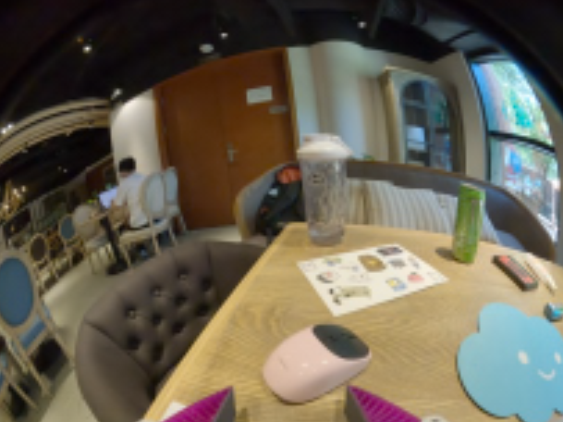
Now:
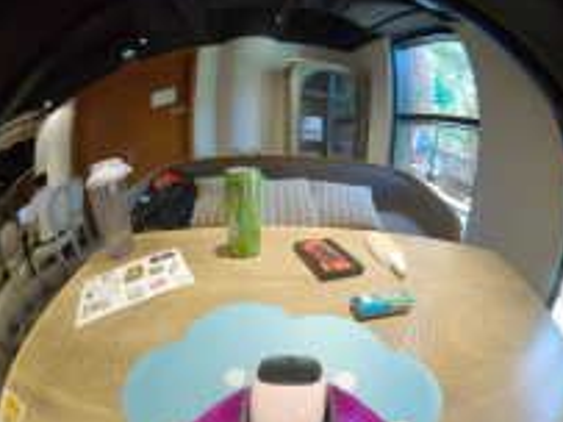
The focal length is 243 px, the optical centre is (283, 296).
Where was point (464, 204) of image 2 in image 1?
[553, 226]
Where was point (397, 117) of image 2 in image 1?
[489, 134]
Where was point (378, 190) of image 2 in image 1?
[490, 207]
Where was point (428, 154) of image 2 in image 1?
[519, 173]
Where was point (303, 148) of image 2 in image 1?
[411, 157]
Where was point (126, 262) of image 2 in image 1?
[344, 250]
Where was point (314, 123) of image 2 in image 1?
[417, 133]
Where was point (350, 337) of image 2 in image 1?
[551, 331]
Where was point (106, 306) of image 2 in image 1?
[368, 294]
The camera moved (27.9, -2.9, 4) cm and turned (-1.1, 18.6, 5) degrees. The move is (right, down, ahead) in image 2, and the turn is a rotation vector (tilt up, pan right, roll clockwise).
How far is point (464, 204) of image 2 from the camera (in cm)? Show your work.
In image 1: (553, 226)
Lens distortion: too large to triangulate
Depth ≈ 120.2 cm
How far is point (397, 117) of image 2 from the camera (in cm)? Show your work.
In image 1: (489, 134)
Lens distortion: too large to triangulate
Depth ≈ 156.5 cm
